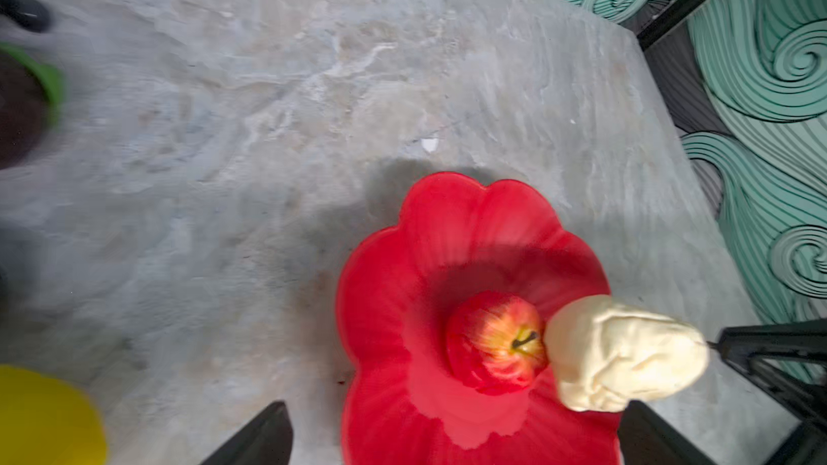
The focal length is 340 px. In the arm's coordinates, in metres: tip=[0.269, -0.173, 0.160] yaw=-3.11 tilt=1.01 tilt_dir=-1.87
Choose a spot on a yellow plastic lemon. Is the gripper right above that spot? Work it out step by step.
Yellow plastic lemon: at (55, 415)
Spot straight below the gripper: (356, 411)
Gap right in the picture ≈ -0.120 m
Gap up in the picture ≈ 0.000 m
Picture right, in the arm's axes = (cos(yaw), sin(yaw)) = (cos(-3.11), sin(-3.11)) = (-1.000, -0.032)
Picture up, in the arm's axes = (-sin(yaw), cos(yaw)) = (0.032, -1.000)
Move = gap right × picture right + gap up × picture up = -0.120 × (-1.000, -0.032) + 0.000 × (0.032, -1.000) = (0.120, 0.004) m
Target = tip + move = (0.269, -0.173) + (0.120, 0.004) = (0.389, -0.169) m
Length of the move = √(0.120² + 0.004²) = 0.120 m
Lined up (within 0.02 m)? 0.120 ≥ 0.02, so no
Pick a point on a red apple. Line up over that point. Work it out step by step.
Red apple: at (494, 328)
Spot straight below the gripper: (356, 411)
Gap right in the picture ≈ 0.079 m
Gap up in the picture ≈ 0.044 m
Picture right, in the arm's axes = (cos(yaw), sin(yaw)) = (cos(-3.11), sin(-3.11)) = (-1.000, -0.032)
Picture up, in the arm's axes = (-sin(yaw), cos(yaw)) = (0.032, -1.000)
Move = gap right × picture right + gap up × picture up = 0.079 × (-1.000, -0.032) + 0.044 × (0.032, -1.000) = (-0.078, -0.047) m
Target = tip + move = (0.269, -0.173) + (-0.078, -0.047) = (0.191, -0.220) m
Length of the move = √((-0.078)² + (-0.047)²) = 0.091 m
Lined up to begin with (within 0.02 m)? 0.091 ≥ 0.02, so no
